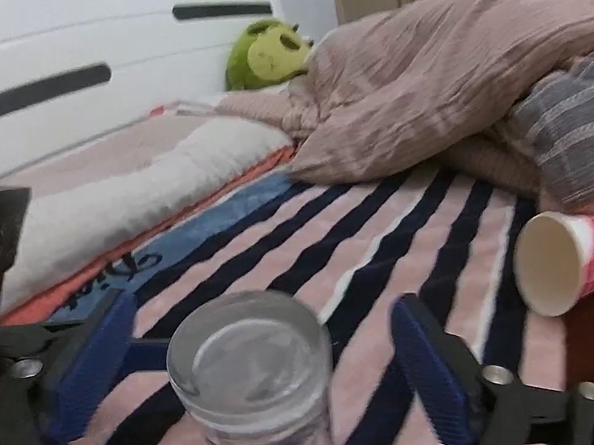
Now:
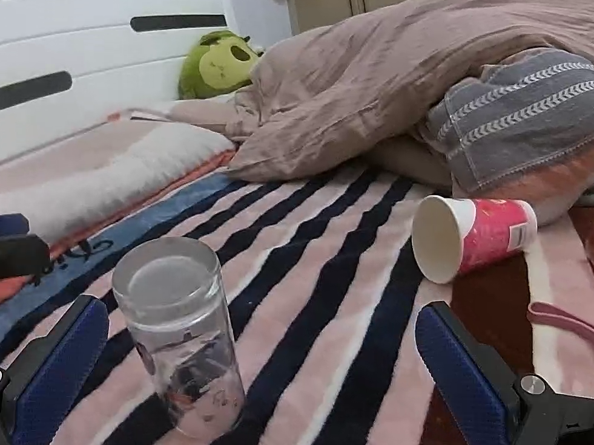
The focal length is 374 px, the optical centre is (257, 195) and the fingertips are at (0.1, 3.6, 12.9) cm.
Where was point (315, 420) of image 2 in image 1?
out of view
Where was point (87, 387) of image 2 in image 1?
out of view
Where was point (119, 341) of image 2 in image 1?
[173, 394]
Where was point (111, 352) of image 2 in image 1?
[164, 405]
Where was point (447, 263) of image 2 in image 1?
[562, 294]
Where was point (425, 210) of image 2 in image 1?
[536, 231]
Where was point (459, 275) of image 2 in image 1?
[573, 307]
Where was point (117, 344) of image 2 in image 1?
[171, 397]
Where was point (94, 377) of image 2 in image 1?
[145, 436]
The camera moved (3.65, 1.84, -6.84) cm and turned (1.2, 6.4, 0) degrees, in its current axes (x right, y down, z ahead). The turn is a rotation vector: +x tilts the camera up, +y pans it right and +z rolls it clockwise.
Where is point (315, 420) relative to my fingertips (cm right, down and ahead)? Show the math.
In image 1: out of view, so can't triangulate
Depth ~ 21.2 cm
Right of the camera ~ 3.8 cm
Down from the camera ~ 14.9 cm
From the fingertips = (right, down, depth) - fingertips = (3.8, 14.9, 21.2) - (0.1, 3.6, 12.9) = (3.7, 11.3, 8.3) cm
Would the fingertips close on that exact spot? no
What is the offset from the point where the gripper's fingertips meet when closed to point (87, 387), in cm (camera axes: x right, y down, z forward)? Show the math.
In image 1: out of view, so can't triangulate
Depth ~ 25.2 cm
Right of the camera ~ -13.8 cm
Down from the camera ~ 15.7 cm
From the fingertips = (right, down, depth) - fingertips = (-13.8, 15.7, 25.2) - (0.1, 3.6, 12.9) = (-13.9, 12.1, 12.3) cm
Would the fingertips close on that exact spot? no
